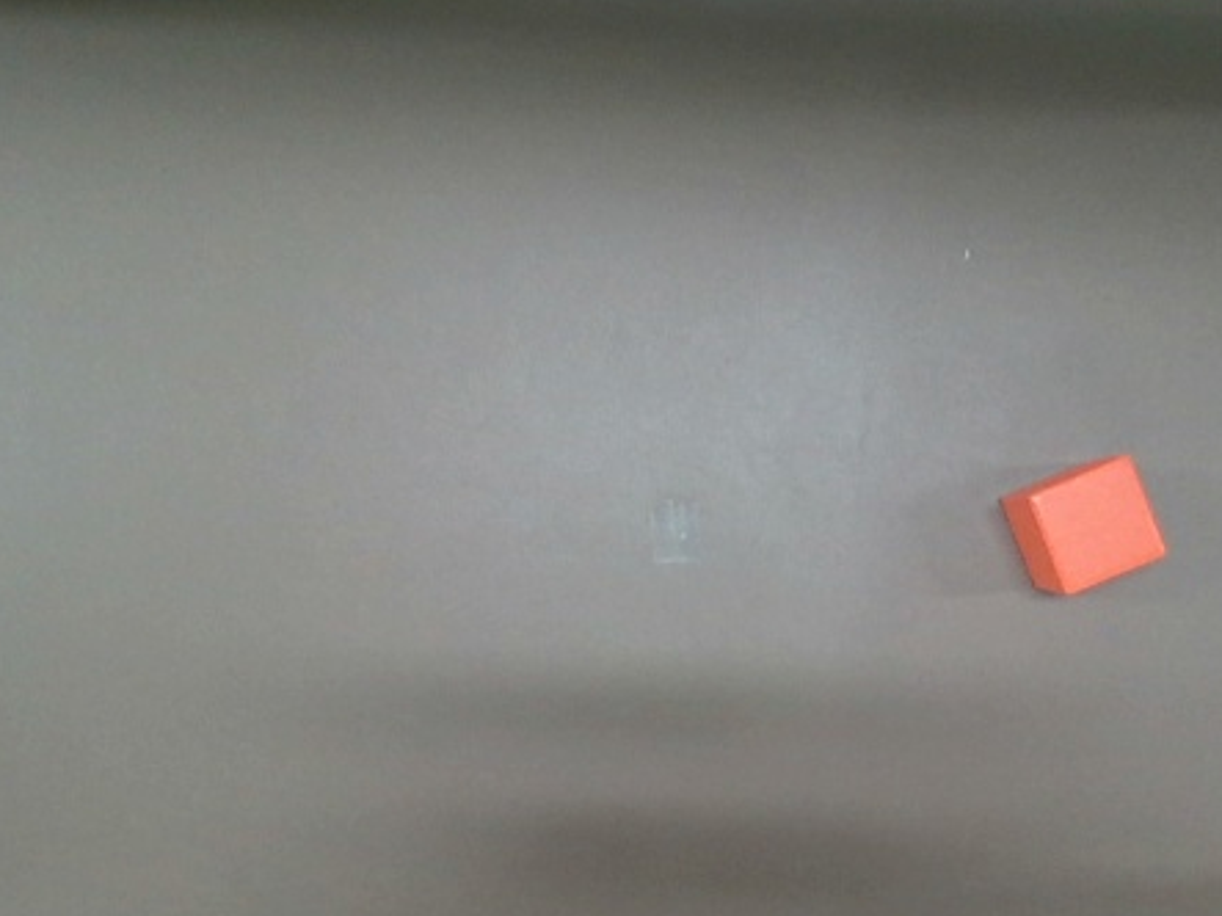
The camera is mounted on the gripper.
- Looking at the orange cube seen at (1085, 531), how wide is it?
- 6 cm
